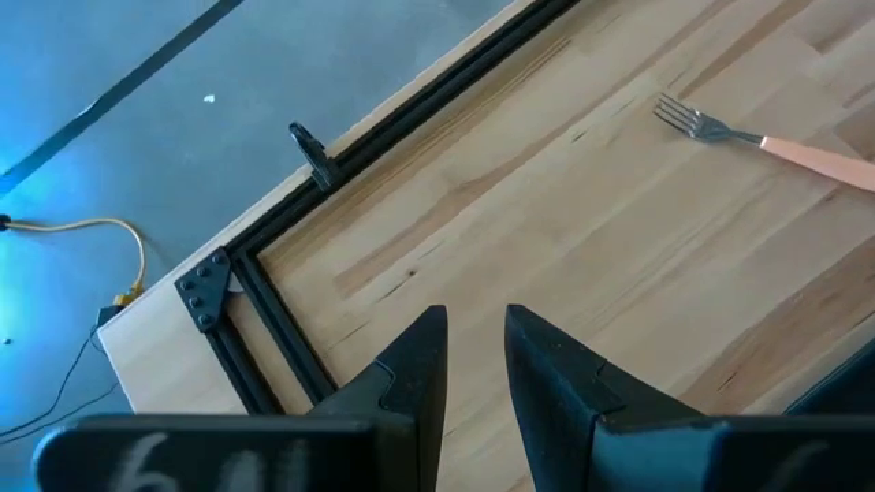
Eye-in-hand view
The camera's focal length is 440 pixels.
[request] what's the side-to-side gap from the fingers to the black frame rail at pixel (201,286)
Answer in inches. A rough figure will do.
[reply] left: 9
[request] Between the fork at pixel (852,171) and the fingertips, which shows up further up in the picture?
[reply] the fork at pixel (852,171)
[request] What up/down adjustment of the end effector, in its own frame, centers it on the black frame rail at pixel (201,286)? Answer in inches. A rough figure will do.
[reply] down: 5
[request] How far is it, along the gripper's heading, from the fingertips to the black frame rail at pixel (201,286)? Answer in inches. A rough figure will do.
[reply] 11
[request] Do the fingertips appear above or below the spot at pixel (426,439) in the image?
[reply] above
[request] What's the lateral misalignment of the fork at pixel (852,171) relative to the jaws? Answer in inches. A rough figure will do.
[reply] right: 13
